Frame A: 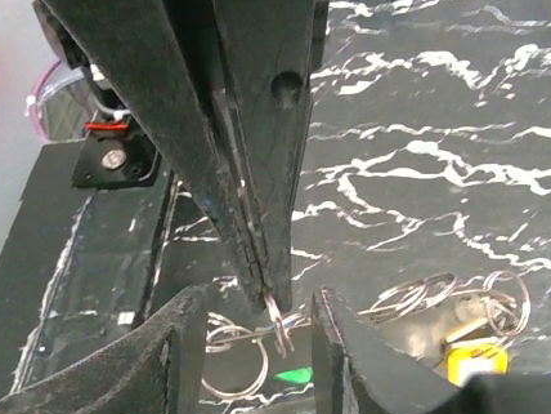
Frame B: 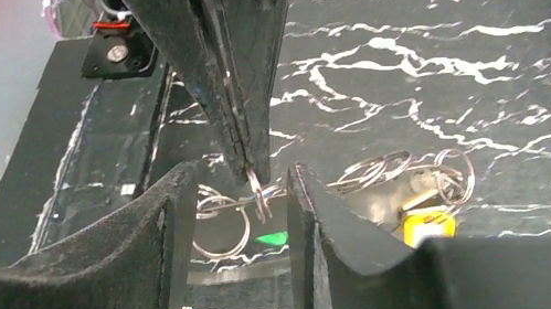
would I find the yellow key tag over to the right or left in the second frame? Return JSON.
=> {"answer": "right"}
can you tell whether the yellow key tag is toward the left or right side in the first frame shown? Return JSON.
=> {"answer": "right"}
